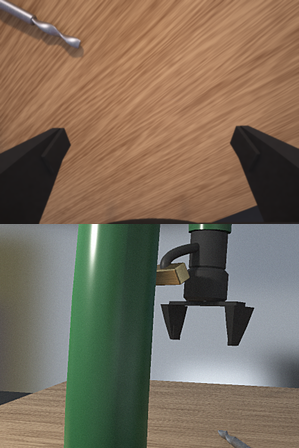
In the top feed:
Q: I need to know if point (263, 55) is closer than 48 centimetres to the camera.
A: Yes
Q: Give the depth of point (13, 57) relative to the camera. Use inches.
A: Somewhere near 7.5 inches.
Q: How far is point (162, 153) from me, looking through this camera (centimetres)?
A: Depth: 28.0 centimetres.
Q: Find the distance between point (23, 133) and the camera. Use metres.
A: 0.249 metres, roughly.
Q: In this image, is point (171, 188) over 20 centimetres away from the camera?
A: Yes
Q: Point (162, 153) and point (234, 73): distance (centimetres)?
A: Looks like 16.8 centimetres.
